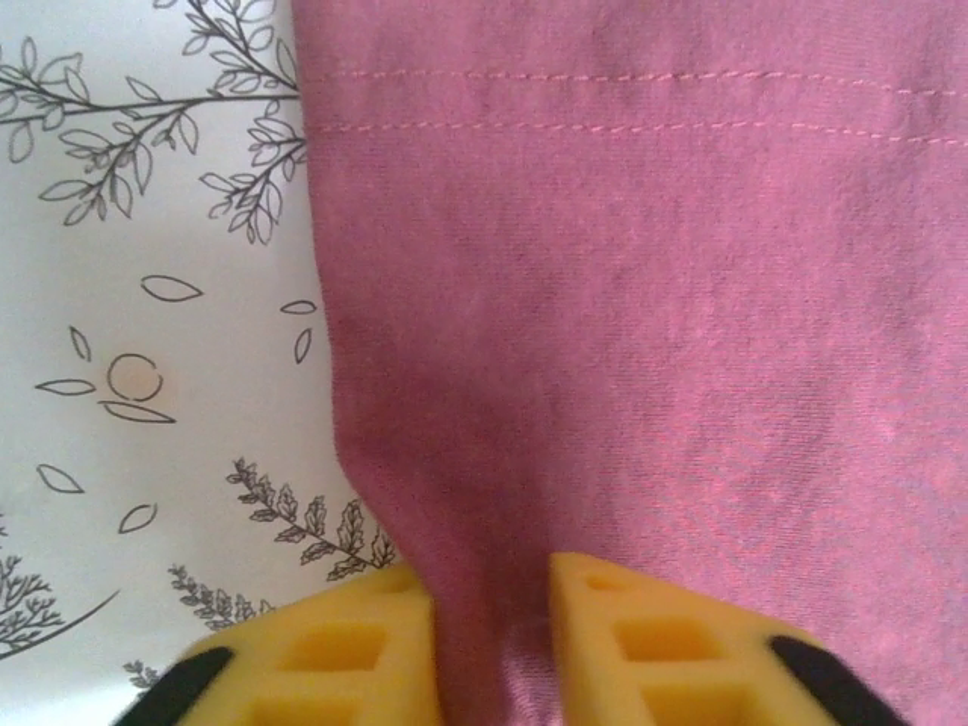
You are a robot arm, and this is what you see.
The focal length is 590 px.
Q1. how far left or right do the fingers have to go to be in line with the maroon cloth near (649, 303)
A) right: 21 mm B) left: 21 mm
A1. A

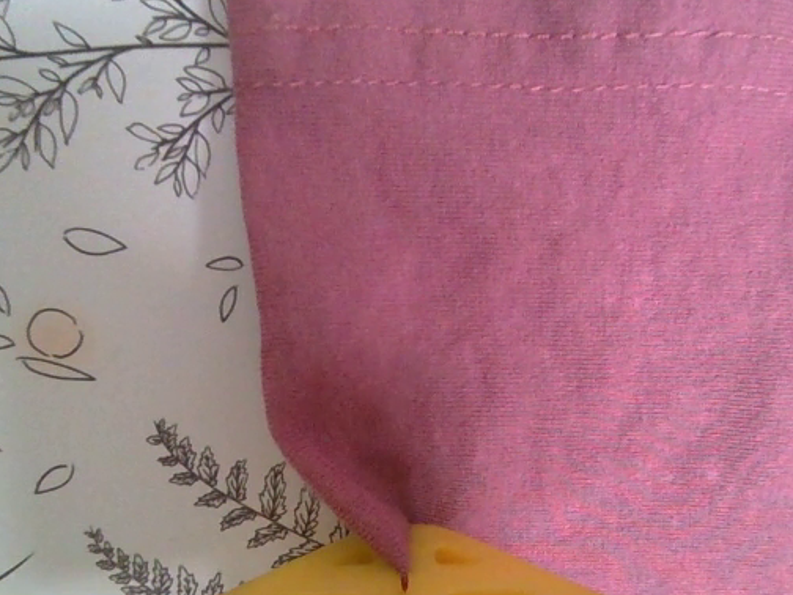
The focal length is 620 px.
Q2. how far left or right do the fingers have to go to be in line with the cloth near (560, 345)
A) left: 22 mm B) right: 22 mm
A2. B

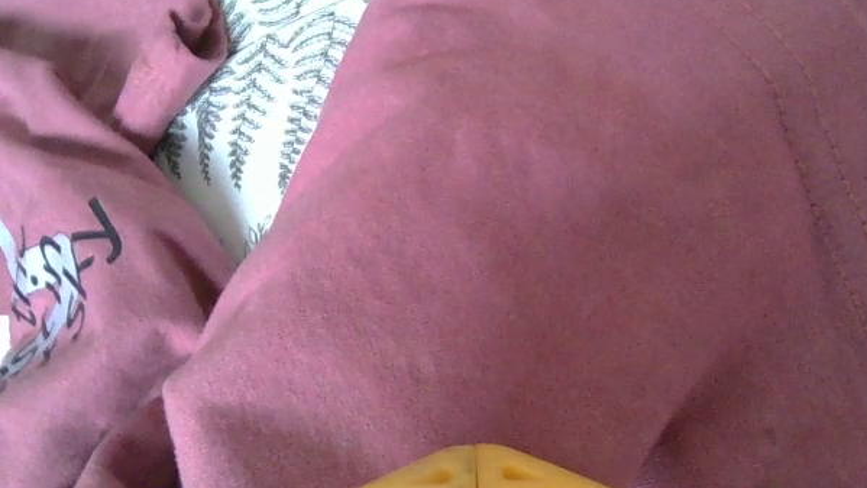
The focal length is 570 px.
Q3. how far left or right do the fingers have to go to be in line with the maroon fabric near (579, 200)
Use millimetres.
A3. right: 20 mm

